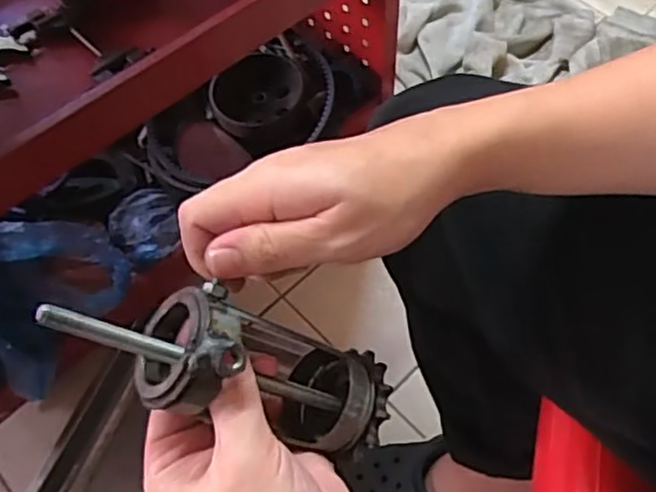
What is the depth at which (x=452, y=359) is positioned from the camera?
537 millimetres

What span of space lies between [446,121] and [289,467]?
16.4 centimetres

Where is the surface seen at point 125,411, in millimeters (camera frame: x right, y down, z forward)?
(-248, 203, 837)

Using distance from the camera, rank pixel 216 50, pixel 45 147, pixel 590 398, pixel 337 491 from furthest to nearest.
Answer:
pixel 216 50 → pixel 45 147 → pixel 590 398 → pixel 337 491

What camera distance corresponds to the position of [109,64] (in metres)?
0.632

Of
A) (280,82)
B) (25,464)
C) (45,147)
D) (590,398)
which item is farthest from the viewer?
(280,82)

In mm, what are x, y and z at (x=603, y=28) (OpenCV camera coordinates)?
(482, -381, 1133)

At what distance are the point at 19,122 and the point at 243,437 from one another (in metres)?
0.483

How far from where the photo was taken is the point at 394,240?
0.285m

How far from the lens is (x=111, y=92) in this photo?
1.908 feet

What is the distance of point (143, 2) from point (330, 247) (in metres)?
0.537

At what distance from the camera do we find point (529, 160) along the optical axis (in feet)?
0.990

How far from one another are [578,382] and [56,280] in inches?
23.51

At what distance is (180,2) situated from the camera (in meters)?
0.725

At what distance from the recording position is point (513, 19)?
112.1 cm

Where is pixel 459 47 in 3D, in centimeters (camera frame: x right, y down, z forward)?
(21.8, -32.8, 107.9)

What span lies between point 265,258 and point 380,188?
0.056 metres

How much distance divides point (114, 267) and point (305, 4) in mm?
366

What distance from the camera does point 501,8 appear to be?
1.134 metres

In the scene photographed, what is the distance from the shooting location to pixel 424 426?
2.689 ft

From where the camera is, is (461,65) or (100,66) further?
(461,65)

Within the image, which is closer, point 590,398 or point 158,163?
point 590,398

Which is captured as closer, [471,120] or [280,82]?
[471,120]
